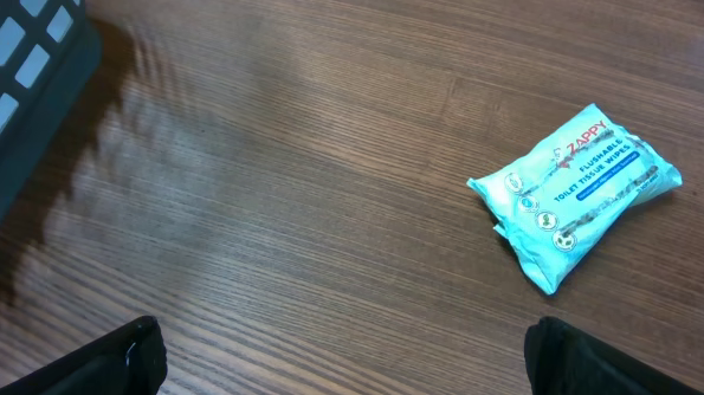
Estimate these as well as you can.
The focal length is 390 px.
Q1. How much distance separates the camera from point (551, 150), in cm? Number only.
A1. 25.2

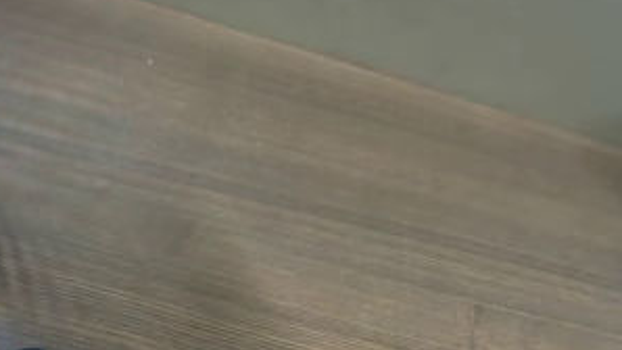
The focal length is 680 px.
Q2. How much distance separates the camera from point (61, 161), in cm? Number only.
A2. 41.3

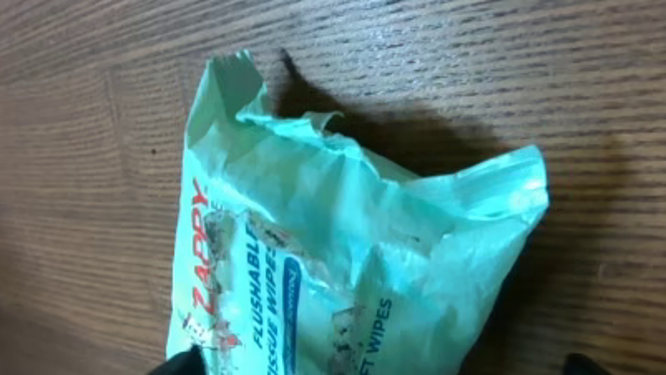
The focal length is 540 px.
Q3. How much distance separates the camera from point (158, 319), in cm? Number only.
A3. 19.0

